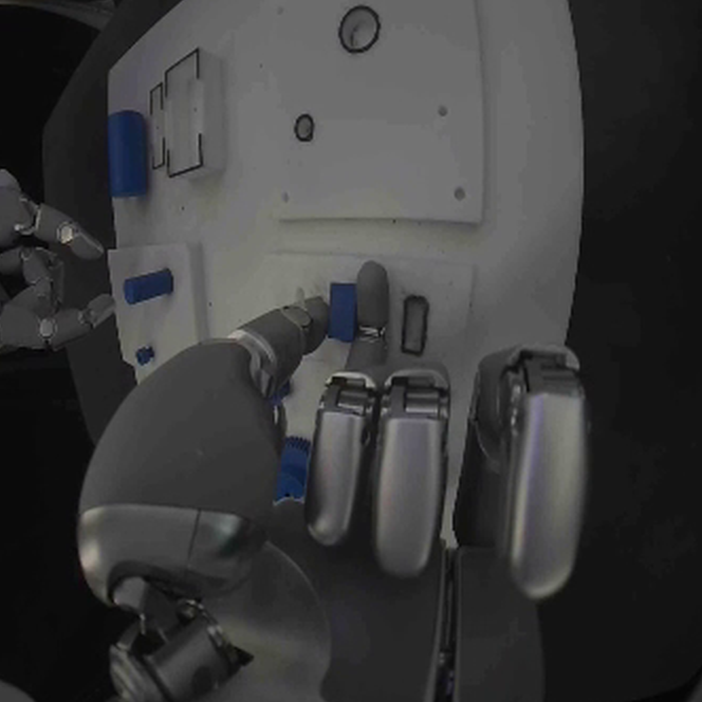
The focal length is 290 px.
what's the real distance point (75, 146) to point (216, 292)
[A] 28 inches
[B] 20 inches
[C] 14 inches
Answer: C
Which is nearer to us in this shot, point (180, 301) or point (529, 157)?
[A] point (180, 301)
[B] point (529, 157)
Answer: B
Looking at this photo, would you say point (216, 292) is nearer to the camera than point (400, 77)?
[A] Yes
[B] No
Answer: B
